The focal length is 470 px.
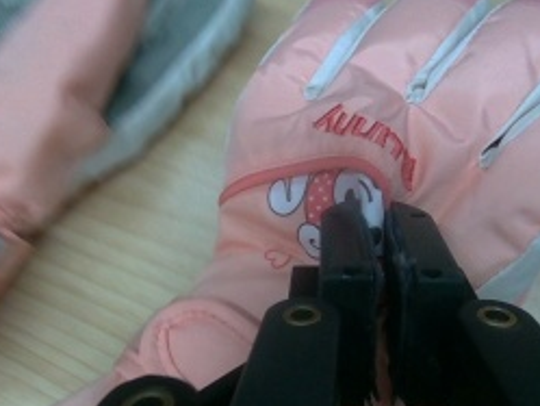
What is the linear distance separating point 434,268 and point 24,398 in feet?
0.465

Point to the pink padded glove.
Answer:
[428, 146]

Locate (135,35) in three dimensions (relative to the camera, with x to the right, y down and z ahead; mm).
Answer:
(-47, -60, 177)

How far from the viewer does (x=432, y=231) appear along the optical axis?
3.46 inches

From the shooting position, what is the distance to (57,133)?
15.5 cm

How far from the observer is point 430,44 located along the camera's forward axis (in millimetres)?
130

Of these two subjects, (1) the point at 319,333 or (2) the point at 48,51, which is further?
(2) the point at 48,51

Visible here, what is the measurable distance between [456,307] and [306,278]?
1.10 inches

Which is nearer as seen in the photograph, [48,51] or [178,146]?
[48,51]

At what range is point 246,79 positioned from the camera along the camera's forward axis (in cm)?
21.3

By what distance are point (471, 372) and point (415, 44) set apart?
9.8cm

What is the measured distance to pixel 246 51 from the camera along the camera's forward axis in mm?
221

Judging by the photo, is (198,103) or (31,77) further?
(198,103)

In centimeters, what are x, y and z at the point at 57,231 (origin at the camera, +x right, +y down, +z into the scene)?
(-7.7, 1.1, 18.3)

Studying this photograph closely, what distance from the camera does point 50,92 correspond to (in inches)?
6.01

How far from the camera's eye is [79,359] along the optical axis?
0.161 meters

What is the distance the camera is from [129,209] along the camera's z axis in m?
0.186
